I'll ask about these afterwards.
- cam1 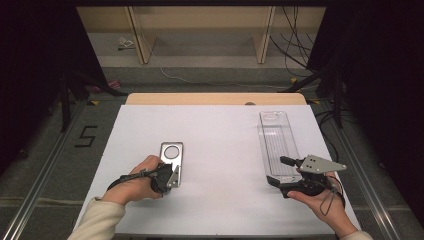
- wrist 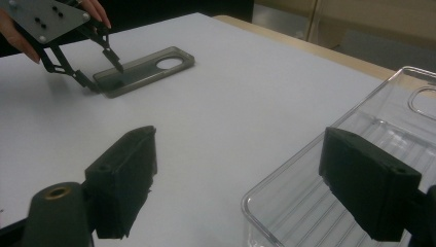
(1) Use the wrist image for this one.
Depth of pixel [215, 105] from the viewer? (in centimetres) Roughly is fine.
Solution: 32 centimetres
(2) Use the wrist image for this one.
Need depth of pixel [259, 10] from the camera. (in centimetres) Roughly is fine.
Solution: 275 centimetres
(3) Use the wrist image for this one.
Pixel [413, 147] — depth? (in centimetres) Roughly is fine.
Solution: 24 centimetres
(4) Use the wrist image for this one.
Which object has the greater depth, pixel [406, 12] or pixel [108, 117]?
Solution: pixel [406, 12]
